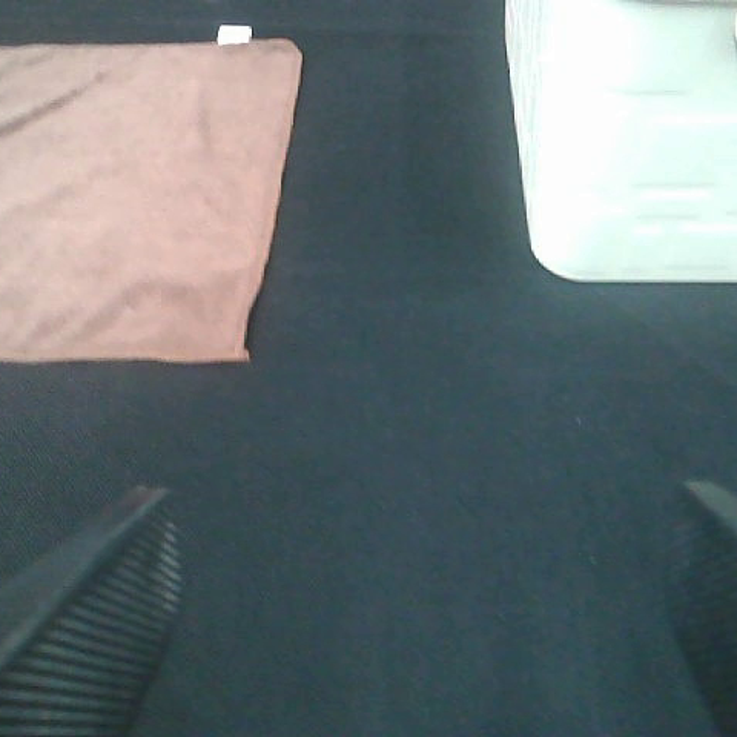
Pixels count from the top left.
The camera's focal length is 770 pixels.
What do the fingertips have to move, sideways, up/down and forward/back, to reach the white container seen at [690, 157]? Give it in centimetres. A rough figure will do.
The white container is 13 centimeters to the right, 3 centimeters up and 26 centimeters forward.
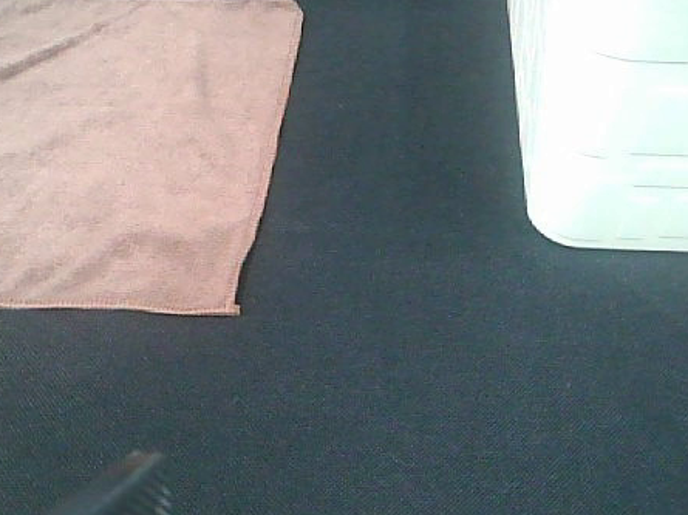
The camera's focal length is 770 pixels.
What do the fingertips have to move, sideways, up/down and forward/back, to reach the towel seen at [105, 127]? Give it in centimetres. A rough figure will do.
The towel is 19 centimeters to the left, 0 centimeters up and 40 centimeters forward.
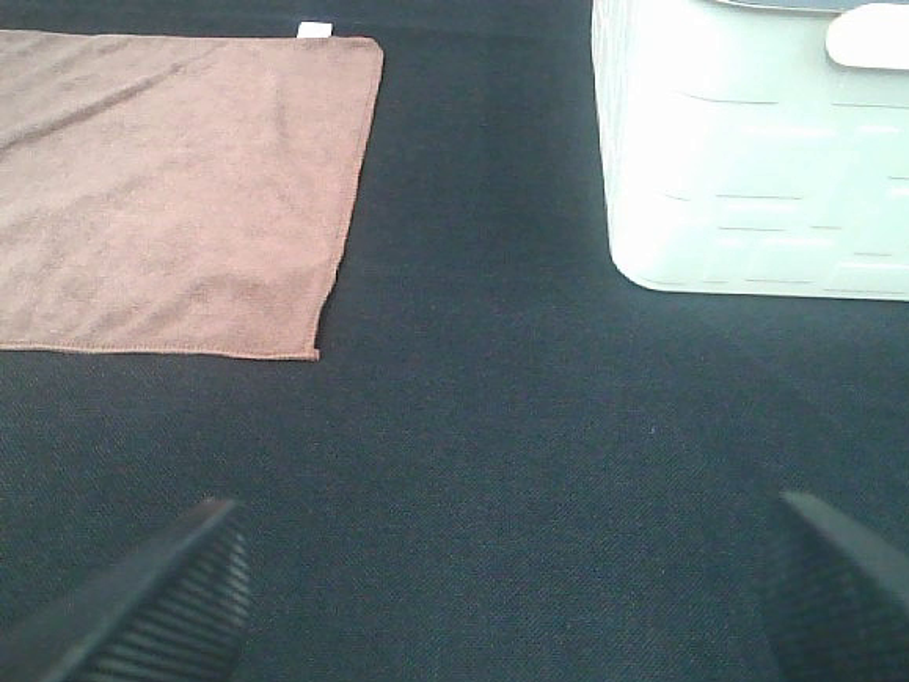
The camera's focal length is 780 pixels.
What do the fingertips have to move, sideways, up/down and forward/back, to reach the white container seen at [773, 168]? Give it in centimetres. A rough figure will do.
The white container is 13 centimeters to the right, 2 centimeters up and 26 centimeters forward.
